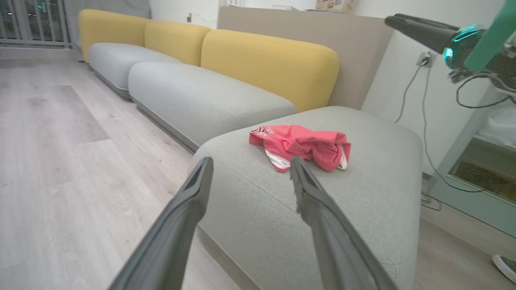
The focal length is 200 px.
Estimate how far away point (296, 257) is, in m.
0.36
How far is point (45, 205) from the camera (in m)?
0.64
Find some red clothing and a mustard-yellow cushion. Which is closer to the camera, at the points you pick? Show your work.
Red clothing: at (289, 141), depth ~ 44.8 cm
Mustard-yellow cushion: at (289, 67), depth ~ 121.4 cm
Compare the depths: 44.8 < 121.4
Closer to the camera: red clothing
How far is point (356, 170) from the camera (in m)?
0.49
